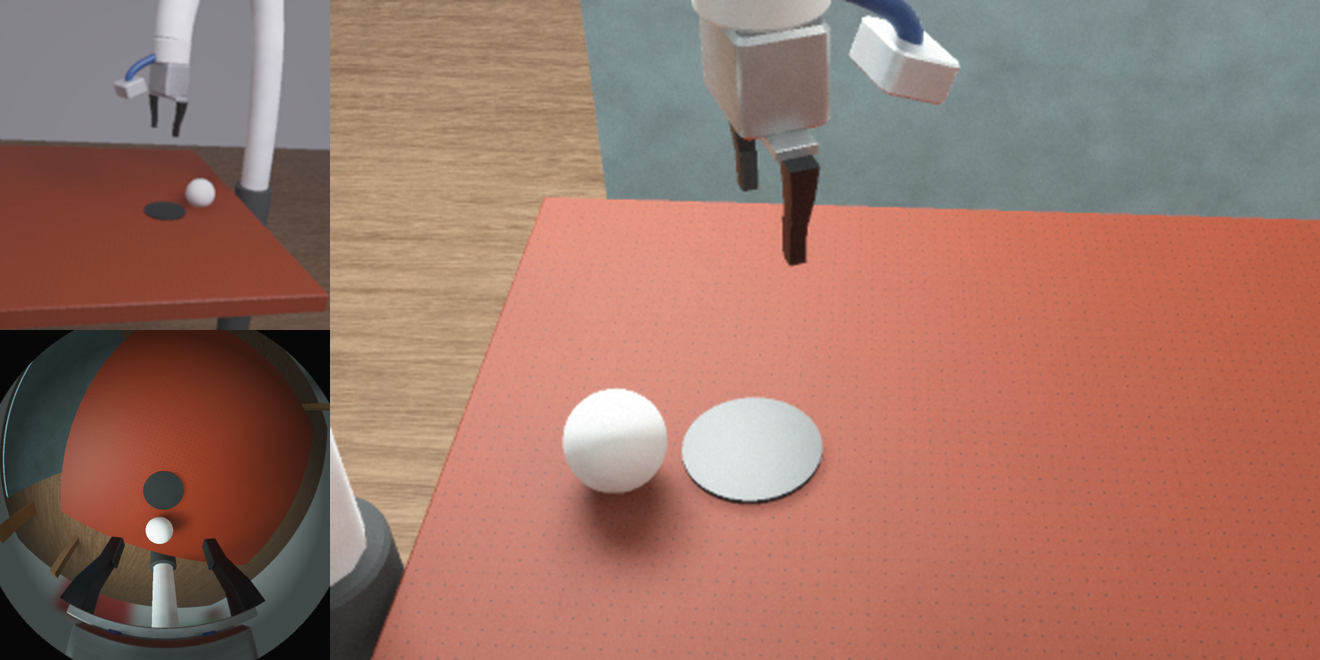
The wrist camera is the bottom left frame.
Check: the coaster @ (163, 490) nearer than 43 centimeters to camera?
a. Yes
b. No
Answer: a
Tell me if point (52, 528) is nearer to the camera than 80 centimeters.
a. Yes
b. No
Answer: b
Quick one: depth of point (97, 404)?
a. 17 centimeters
b. 38 centimeters
c. 25 centimeters
d. 11 centimeters
Answer: a
How far does the coaster @ (163, 490) sit from the ball @ (159, 530)?
a. 17 centimeters
b. 8 centimeters
Answer: b
